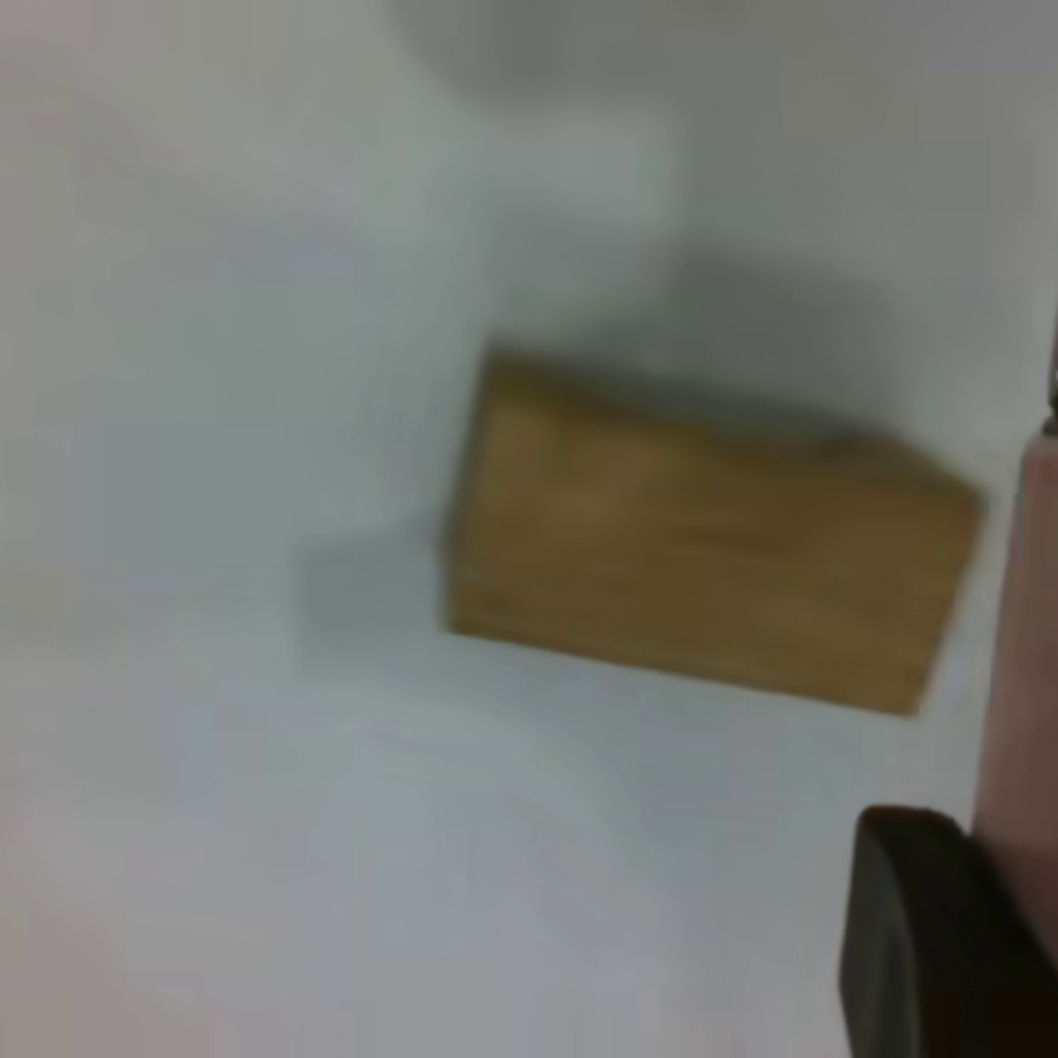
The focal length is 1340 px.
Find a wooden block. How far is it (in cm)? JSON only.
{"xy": [704, 541], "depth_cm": 18.2}
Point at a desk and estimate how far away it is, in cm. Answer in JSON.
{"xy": [78, 444], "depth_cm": 20.0}
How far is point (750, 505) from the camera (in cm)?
18.0
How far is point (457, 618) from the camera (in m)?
0.185
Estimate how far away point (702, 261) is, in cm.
19.3
